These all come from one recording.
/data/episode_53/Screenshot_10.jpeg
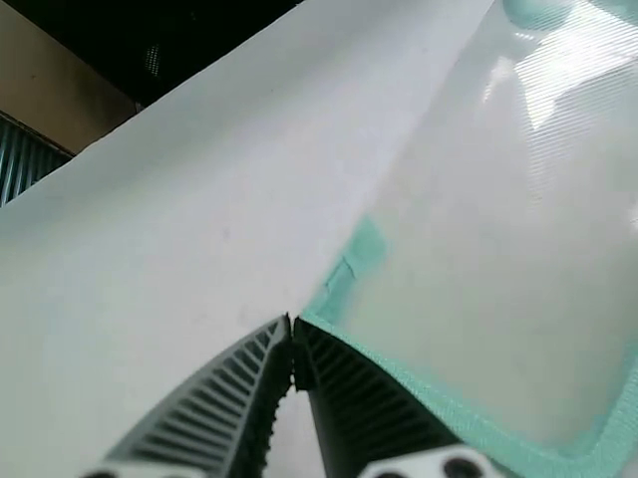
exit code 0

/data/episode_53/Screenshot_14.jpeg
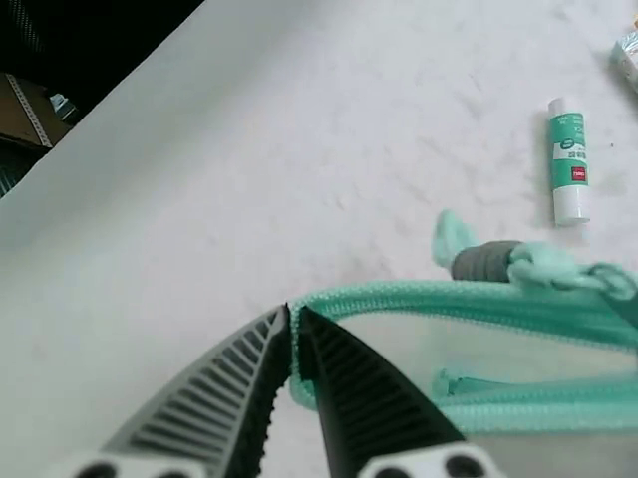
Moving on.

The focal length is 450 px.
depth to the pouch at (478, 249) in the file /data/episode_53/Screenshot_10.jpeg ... 0.205m
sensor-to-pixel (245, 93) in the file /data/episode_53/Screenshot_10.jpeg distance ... 0.346m
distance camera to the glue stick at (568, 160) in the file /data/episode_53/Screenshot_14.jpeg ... 0.284m
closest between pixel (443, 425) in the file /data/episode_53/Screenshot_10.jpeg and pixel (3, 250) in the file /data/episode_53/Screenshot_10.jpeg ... pixel (443, 425) in the file /data/episode_53/Screenshot_10.jpeg
